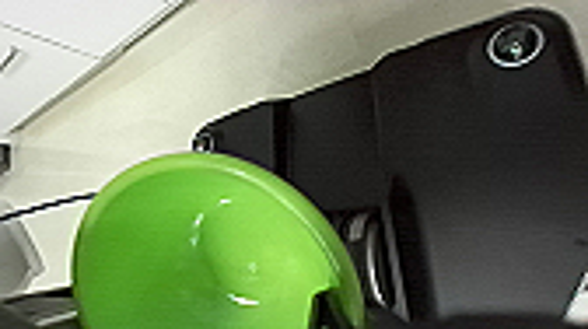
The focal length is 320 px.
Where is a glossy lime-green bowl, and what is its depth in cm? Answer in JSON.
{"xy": [211, 253], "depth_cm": 16.5}
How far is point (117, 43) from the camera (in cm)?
111.0
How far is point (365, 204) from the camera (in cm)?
45.5
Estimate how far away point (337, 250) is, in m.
0.130
